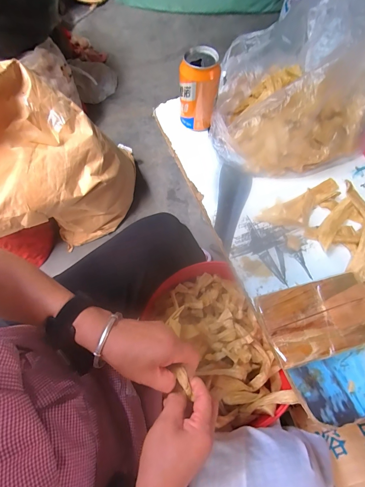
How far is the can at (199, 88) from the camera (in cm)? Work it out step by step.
Opposite edges: (200, 45), (200, 131)
Real span ≈ 14.4 cm
Span in pixels = 131 − 45 = 86 px
Focal length ≈ 260 px
Depth = focal length × real span ÷ span in pixels = 260 × 14.4 ÷ 86 = 43.5 cm
